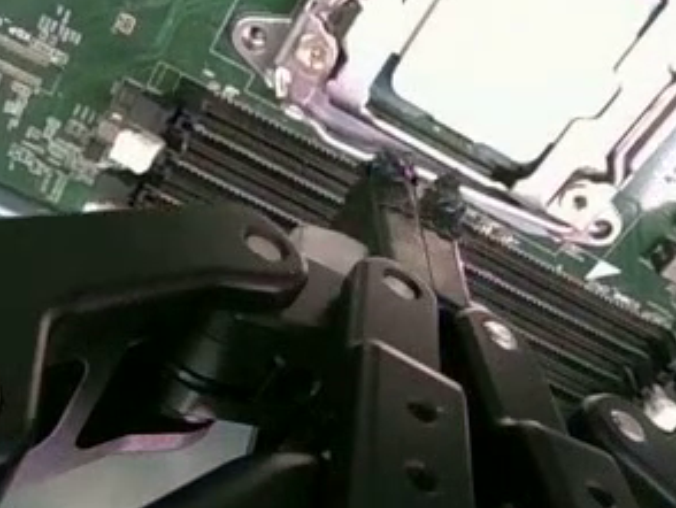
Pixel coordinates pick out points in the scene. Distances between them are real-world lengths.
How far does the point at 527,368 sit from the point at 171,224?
0.05 meters

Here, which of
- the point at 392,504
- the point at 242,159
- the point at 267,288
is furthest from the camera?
the point at 242,159

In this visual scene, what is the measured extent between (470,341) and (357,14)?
0.300ft

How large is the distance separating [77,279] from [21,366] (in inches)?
0.62

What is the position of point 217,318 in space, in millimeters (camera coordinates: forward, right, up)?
(107, -14, -8)

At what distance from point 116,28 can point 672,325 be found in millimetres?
155

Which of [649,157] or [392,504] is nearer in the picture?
[392,504]

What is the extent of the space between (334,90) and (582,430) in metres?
0.10

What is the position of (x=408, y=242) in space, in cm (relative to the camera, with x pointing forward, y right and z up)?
(14.0, 1.1, 0.2)

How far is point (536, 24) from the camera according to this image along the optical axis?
0.611ft

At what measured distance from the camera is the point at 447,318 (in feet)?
0.41

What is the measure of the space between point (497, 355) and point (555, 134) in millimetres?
94

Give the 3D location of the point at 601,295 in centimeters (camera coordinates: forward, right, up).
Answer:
(23.2, 6.7, -1.1)

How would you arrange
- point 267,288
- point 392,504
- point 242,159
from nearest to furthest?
point 392,504 < point 267,288 < point 242,159

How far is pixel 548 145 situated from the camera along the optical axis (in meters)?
0.20

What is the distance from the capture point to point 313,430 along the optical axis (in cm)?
9.8

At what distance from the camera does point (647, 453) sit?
0.11 meters

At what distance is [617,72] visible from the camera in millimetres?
193

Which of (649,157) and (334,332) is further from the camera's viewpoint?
(649,157)

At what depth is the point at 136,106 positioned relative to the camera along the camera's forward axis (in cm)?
18.9

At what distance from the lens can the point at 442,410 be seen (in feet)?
0.31

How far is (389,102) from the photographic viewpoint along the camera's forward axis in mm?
201

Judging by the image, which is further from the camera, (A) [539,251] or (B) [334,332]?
(A) [539,251]
